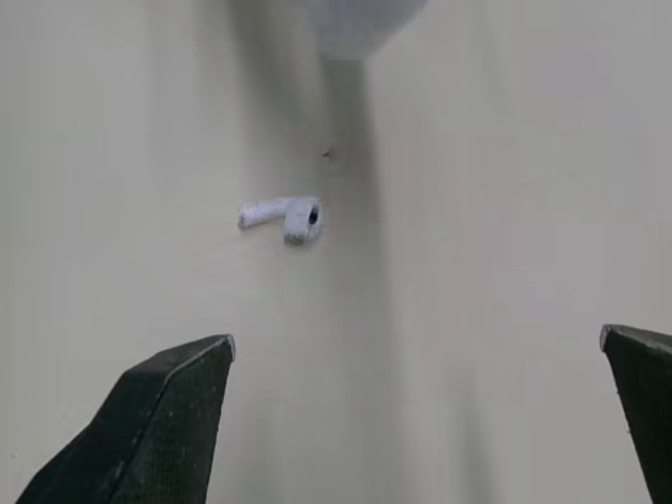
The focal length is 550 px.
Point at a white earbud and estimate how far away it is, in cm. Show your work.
Location: (299, 213)
Opposite edges: (238, 220), (322, 220)
Apparent size = 322 - 238 = 84 px
Physical size: about 3.2 cm
Distance = focal length * physical size / apparent size = 550 * 3.2 / 84 = 21.0 cm
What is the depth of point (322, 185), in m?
0.217
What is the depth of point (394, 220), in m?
0.223
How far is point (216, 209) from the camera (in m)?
0.202
